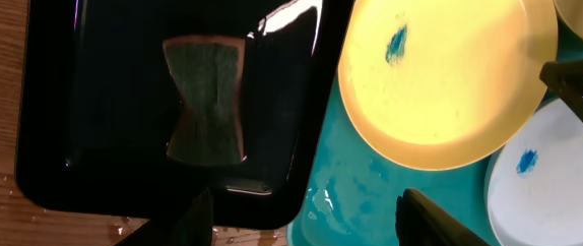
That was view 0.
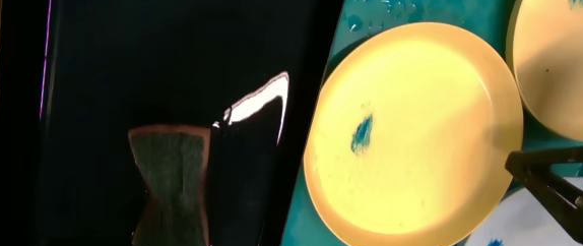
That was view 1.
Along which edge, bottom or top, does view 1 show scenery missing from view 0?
top
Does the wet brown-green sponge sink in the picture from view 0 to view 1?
yes
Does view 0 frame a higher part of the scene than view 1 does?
no
